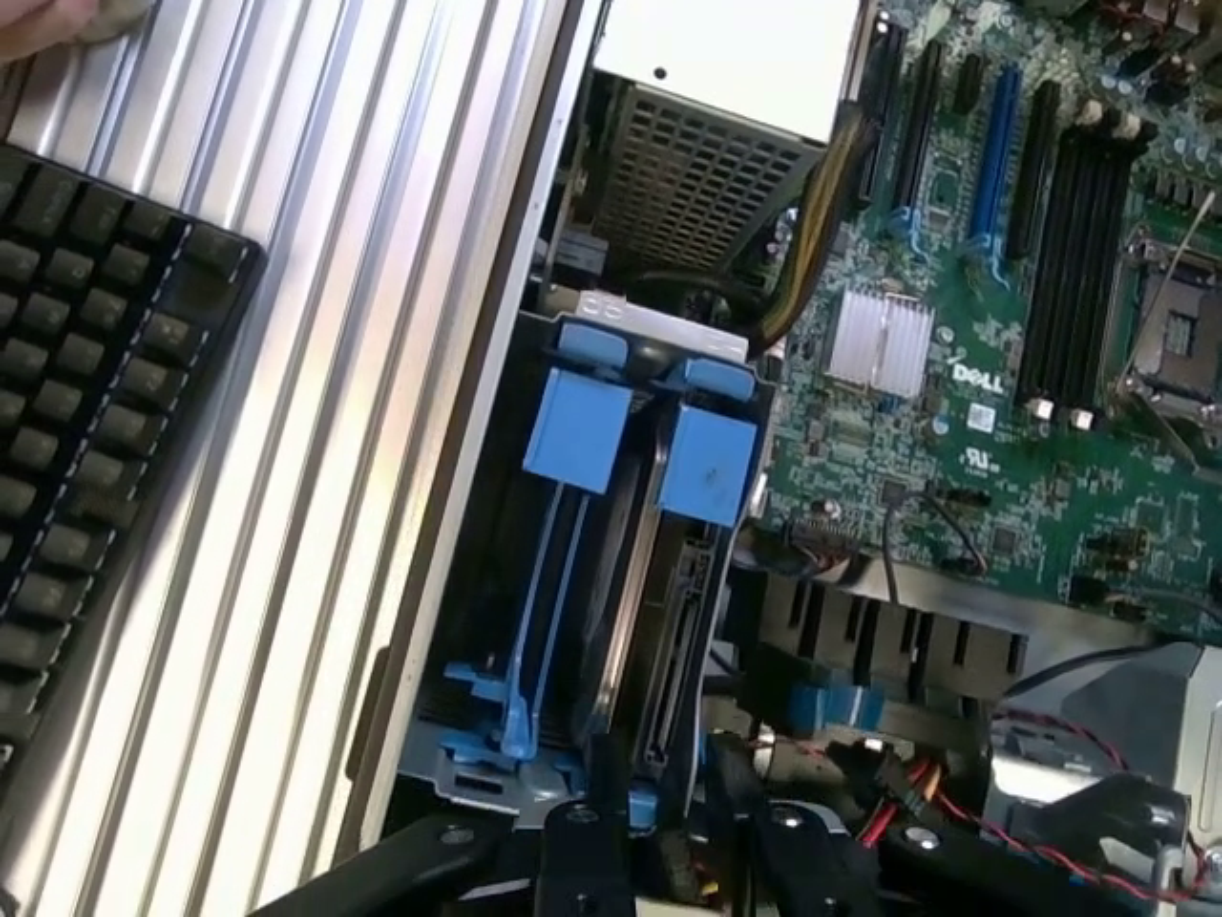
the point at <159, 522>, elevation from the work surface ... 0.0cm
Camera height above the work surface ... 33.9cm
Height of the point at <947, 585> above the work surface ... 2.2cm
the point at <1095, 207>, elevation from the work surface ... 3.4cm
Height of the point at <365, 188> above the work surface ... 0.0cm
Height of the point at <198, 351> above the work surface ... 2.7cm
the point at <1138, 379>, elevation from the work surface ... 3.6cm
